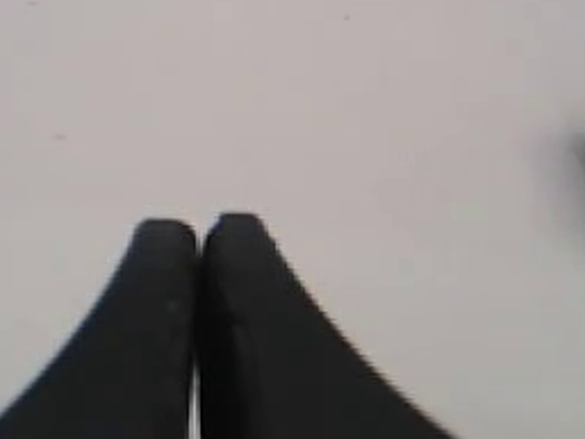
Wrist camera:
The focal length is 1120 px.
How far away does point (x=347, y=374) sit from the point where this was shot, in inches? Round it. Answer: The camera is 3in from point (x=347, y=374).
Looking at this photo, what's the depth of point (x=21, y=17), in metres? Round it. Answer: Roughly 0.55m.
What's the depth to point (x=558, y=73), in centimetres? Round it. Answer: That's 57cm.
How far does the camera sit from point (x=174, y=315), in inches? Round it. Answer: Approximately 4in.
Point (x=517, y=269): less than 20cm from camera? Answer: nope
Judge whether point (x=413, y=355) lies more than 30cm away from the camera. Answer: yep
